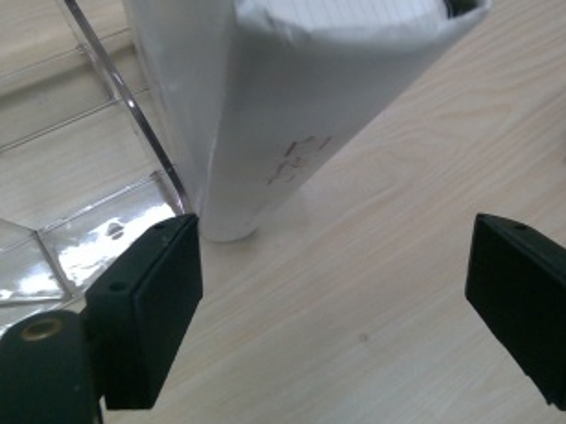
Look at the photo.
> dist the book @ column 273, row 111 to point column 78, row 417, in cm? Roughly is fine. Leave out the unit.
5
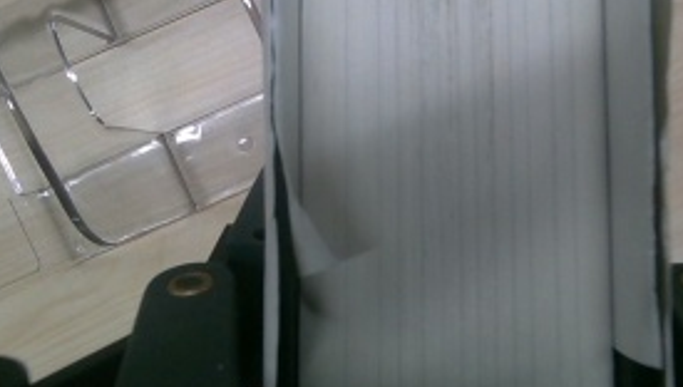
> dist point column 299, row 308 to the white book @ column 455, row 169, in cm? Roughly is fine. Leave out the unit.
3
